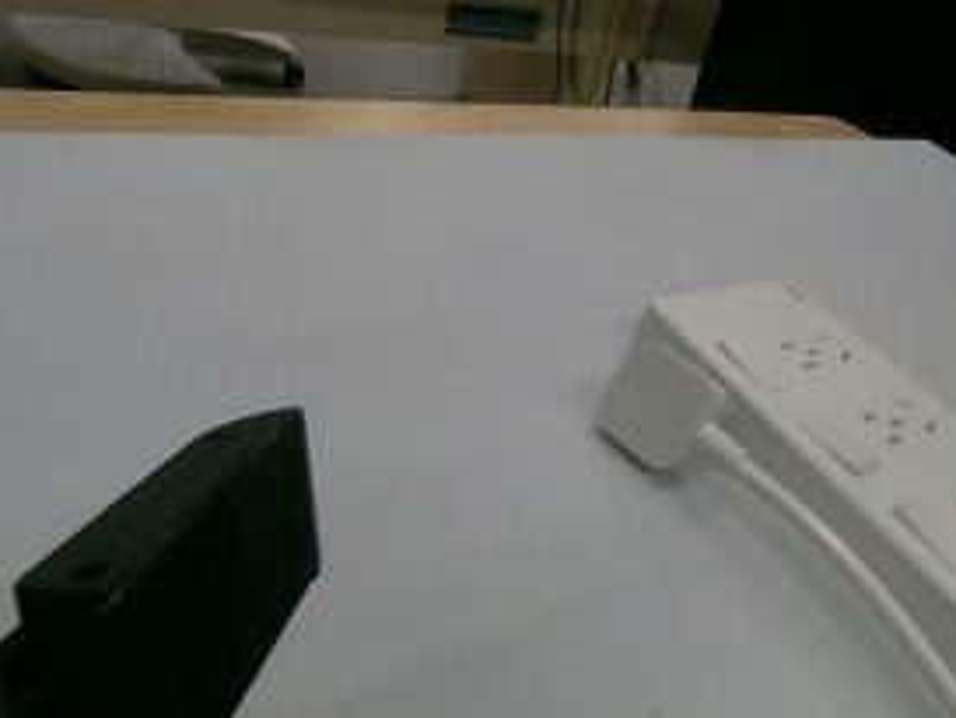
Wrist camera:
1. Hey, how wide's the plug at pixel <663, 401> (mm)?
35
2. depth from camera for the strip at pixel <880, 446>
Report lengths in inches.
10.4
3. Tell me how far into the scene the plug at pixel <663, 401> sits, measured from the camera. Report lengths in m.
0.253
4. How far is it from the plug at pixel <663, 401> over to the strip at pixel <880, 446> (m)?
0.080
